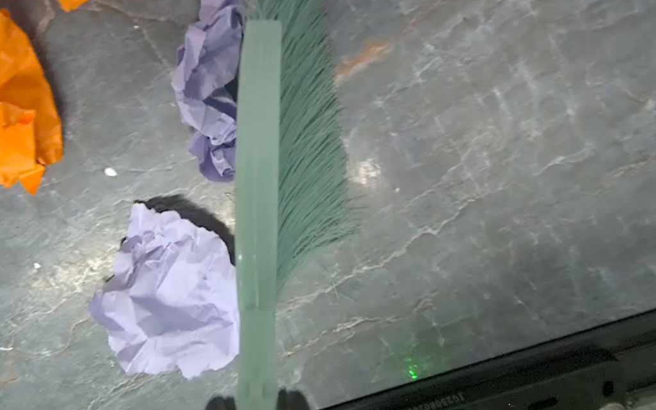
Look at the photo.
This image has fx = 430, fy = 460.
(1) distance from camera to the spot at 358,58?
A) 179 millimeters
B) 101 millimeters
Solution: A)
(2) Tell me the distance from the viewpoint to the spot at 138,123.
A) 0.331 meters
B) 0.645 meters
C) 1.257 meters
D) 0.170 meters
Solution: D)
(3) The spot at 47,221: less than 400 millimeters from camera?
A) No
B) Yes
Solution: B)
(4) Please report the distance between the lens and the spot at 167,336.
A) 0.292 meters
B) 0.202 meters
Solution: B)
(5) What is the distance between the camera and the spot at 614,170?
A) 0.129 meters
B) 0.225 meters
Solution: B)
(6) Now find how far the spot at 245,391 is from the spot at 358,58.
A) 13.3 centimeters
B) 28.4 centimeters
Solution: A)
